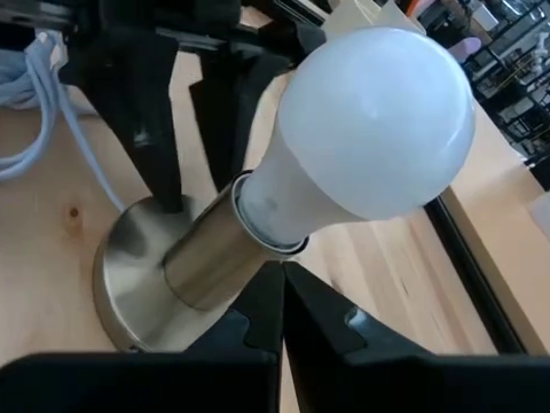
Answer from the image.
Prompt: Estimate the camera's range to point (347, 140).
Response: about 3.4 inches

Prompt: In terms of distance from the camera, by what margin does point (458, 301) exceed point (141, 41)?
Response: about 9.3 inches

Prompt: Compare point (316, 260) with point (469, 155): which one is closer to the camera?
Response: point (316, 260)

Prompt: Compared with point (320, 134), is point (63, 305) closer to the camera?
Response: no

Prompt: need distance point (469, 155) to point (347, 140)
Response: about 27.5 inches

